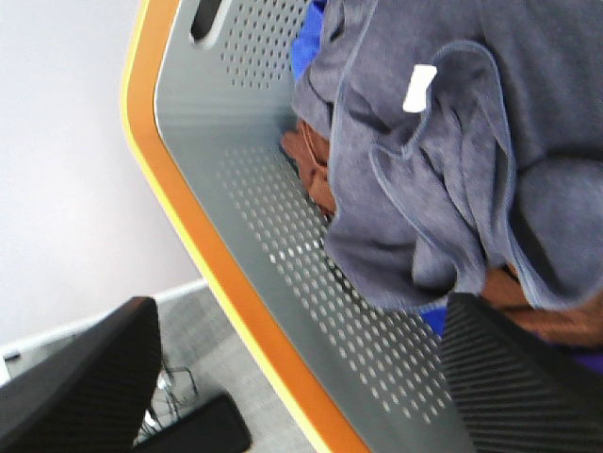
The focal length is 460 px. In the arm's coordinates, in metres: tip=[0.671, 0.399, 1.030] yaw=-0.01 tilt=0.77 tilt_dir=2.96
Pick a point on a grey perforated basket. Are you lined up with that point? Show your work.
Grey perforated basket: pixel (224, 85)
Going straight down, the gripper lands at: (542, 202)
Error right in the picture ~ -0.255 m
Error up in the picture ~ 0.061 m
Picture right, in the arm's axes = (cos(yaw), sin(yaw)) = (cos(-0.01), sin(-0.01)) = (1.000, -0.010)
Picture up, in the arm's axes = (-sin(yaw), cos(yaw)) = (0.010, 1.000)
Move = error right * picture right + error up * picture up = -0.255 * (1.000, -0.010) + 0.061 * (0.010, 1.000) = (-0.254, 0.064) m
New position = tip + move = (0.671, 0.399) + (-0.254, 0.064) = (0.417, 0.463) m
Length of the move = sqrt((-0.254)**2 + 0.064**2) = 0.262 m
Lined up (within 0.02 m)? 0.262 >= 0.02, so no
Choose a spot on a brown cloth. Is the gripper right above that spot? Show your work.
Brown cloth: pixel (578, 326)
Going straight down, the gripper lands at: (542, 202)
Error right in the picture ~ 0.027 m
Error up in the picture ~ -0.072 m
Picture right, in the arm's axes = (cos(yaw), sin(yaw)) = (cos(-0.01), sin(-0.01)) = (1.000, -0.010)
Picture up, in the arm's axes = (-sin(yaw), cos(yaw)) = (0.010, 1.000)
Move = error right * picture right + error up * picture up = 0.027 * (1.000, -0.010) + (-0.072) * (0.010, 1.000) = (0.026, -0.072) m
New position = tip + move = (0.671, 0.399) + (0.026, -0.072) = (0.697, 0.327) m
Length of the move = sqrt(0.026**2 + (-0.072)**2) = 0.077 m
Lined up (within 0.02 m)? 0.077 >= 0.02, so no
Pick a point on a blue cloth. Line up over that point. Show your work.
Blue cloth: pixel (306, 44)
Going straight down, the gripper lands at: (542, 202)
Error right in the picture ~ -0.213 m
Error up in the picture ~ 0.097 m
Picture right, in the arm's axes = (cos(yaw), sin(yaw)) = (cos(-0.01), sin(-0.01)) = (1.000, -0.010)
Picture up, in the arm's axes = (-sin(yaw), cos(yaw)) = (0.010, 1.000)
Move = error right * picture right + error up * picture up = -0.213 * (1.000, -0.010) + 0.097 * (0.010, 1.000) = (-0.212, 0.099) m
New position = tip + move = (0.671, 0.399) + (-0.212, 0.099) = (0.459, 0.498) m
Length of the move = sqrt((-0.212)**2 + 0.099**2) = 0.234 m
Lined up before moving (within 0.02 m)? 0.234 >= 0.02, so no
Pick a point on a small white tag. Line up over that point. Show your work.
Small white tag: pixel (424, 73)
Going straight down, the gripper lands at: (542, 202)
Error right in the picture ~ -0.060 m
Error up in the picture ~ 0.069 m
Picture right, in the arm's axes = (cos(yaw), sin(yaw)) = (cos(-0.01), sin(-0.01)) = (1.000, -0.010)
Picture up, in the arm's axes = (-sin(yaw), cos(yaw)) = (0.010, 1.000)
Move = error right * picture right + error up * picture up = -0.060 * (1.000, -0.010) + 0.069 * (0.010, 1.000) = (-0.059, 0.070) m
New position = tip + move = (0.671, 0.399) + (-0.059, 0.070) = (0.612, 0.469) m
Length of the move = sqrt((-0.059)**2 + 0.070**2) = 0.092 m
Lined up before moving (within 0.02 m)? 0.092 >= 0.02, so no
